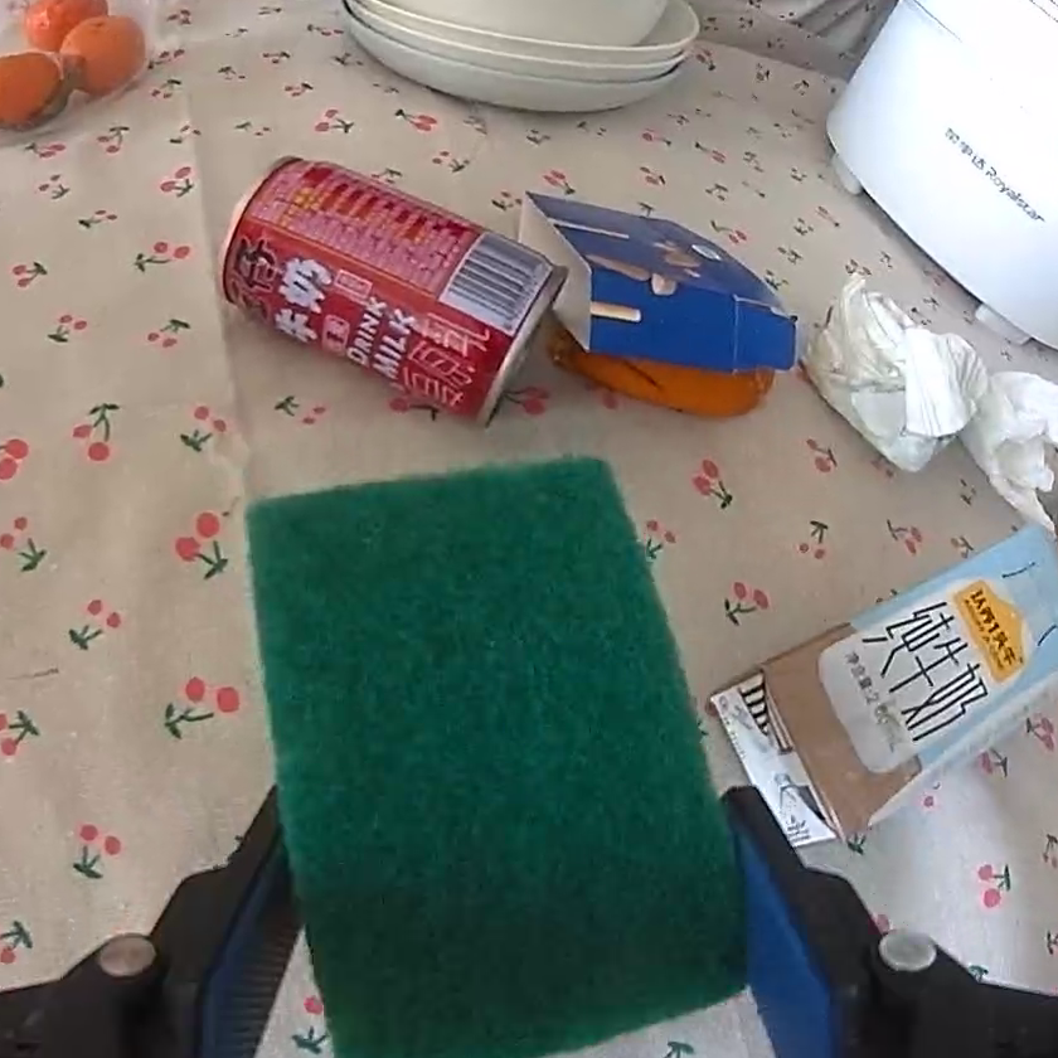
(1) would the green-and-yellow sponge located at (476, 747) be more than 0.98 inches across
Return JSON.
Solution: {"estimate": true}
(2) how far between the red can located at (396, 287) and the blue box located at (656, 287)
Report lengths in inches. Return JSON.
Solution: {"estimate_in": 3}
